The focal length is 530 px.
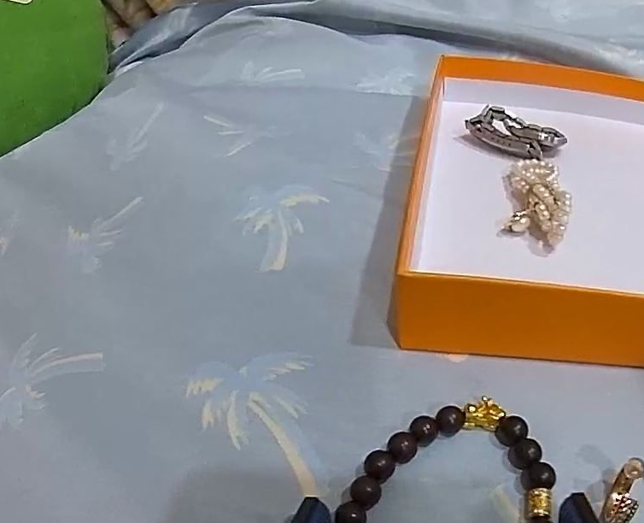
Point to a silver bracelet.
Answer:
[514, 133]

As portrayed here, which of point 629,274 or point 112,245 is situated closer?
point 629,274

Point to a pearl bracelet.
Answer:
[537, 204]

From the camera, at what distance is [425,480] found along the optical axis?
0.404 ft

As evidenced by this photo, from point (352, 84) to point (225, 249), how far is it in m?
0.18

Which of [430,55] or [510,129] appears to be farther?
[430,55]

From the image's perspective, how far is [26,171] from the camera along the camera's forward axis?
0.30 metres

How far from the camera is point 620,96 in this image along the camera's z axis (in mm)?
270

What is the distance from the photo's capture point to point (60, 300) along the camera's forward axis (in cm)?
20.1

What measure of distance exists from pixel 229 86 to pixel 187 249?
0.17 m

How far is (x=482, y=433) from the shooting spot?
0.13m

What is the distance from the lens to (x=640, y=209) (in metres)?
0.21

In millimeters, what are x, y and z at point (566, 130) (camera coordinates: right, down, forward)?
(132, -79, 269)

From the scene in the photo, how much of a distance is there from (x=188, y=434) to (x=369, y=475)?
0.181 ft

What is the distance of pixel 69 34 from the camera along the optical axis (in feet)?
1.29

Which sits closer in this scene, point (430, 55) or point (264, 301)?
point (264, 301)

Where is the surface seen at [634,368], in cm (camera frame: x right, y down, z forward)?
(9.7, 3.1, 14.1)

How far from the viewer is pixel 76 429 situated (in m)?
0.15

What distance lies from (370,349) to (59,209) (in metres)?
0.19
